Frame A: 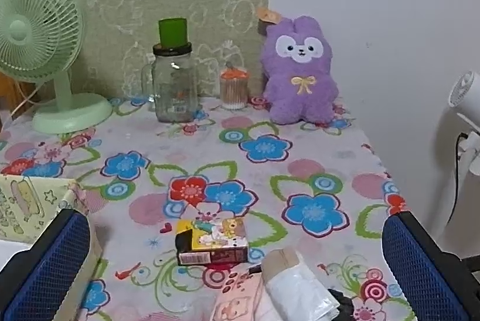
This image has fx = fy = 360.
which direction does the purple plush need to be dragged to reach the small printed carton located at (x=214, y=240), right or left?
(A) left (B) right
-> (A)
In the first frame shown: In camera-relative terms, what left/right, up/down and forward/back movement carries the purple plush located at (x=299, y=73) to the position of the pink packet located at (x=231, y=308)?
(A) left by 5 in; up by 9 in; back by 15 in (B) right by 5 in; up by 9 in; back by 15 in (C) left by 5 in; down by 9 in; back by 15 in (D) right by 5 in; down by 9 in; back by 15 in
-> (C)
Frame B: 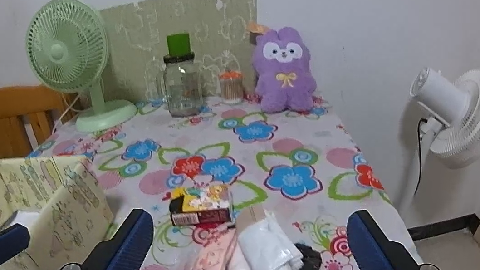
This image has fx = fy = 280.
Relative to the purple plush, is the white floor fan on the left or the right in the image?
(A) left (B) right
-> (B)
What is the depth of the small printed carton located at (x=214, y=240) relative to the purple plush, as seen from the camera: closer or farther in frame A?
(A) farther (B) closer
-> (B)
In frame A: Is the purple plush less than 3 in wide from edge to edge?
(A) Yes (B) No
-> (B)
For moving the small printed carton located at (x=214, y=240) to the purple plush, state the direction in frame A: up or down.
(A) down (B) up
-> (B)
